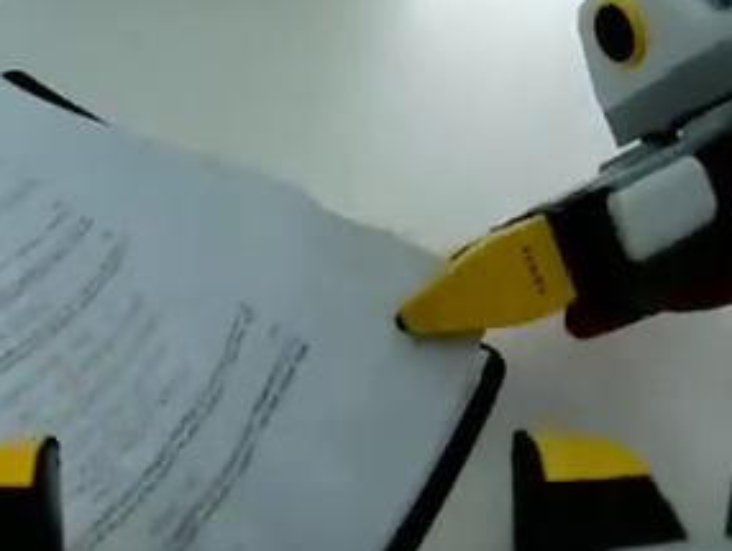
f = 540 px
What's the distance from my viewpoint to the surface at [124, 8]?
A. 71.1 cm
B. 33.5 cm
B
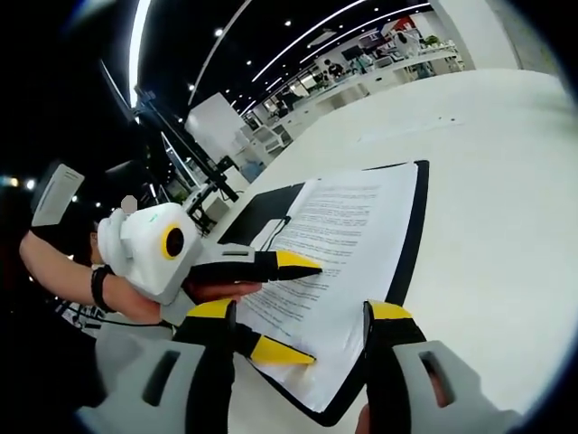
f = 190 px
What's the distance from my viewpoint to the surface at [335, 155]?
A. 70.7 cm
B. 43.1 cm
B
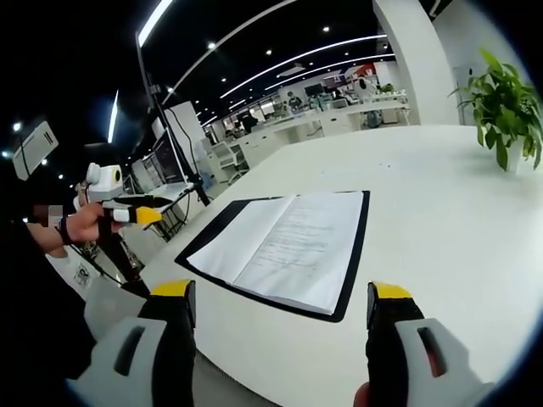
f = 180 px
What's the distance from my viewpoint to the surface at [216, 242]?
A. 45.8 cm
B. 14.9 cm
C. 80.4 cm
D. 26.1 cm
A
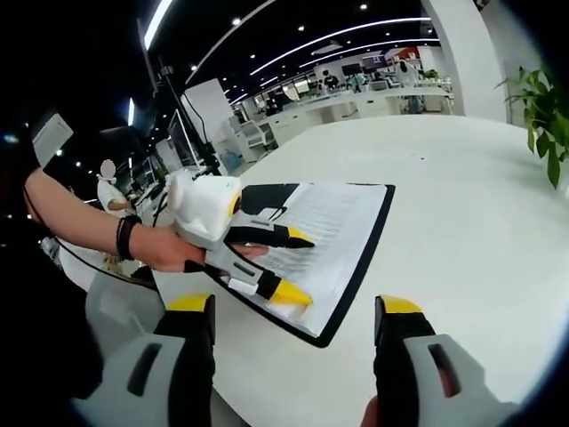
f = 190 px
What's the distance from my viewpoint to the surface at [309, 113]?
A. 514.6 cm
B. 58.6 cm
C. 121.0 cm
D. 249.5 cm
D
